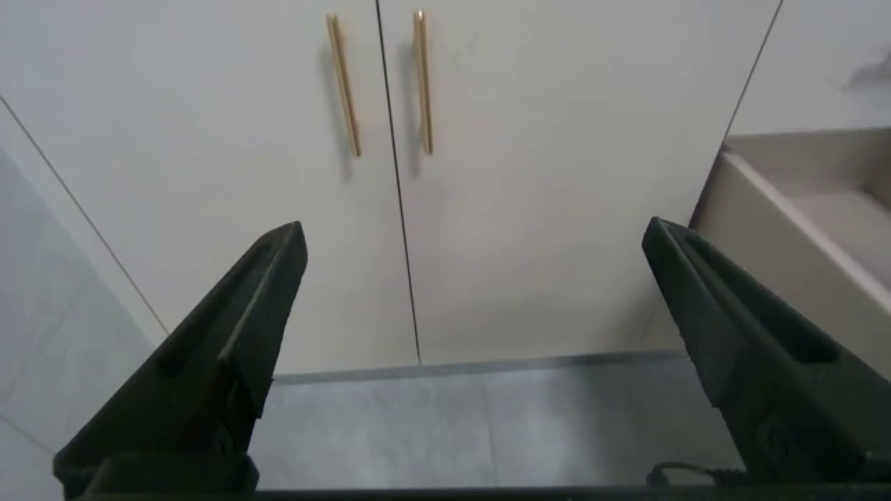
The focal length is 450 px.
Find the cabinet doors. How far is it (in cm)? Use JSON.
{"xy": [383, 166], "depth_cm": 52.5}
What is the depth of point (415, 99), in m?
0.48
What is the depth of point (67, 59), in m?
0.42
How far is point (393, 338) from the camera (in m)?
0.74
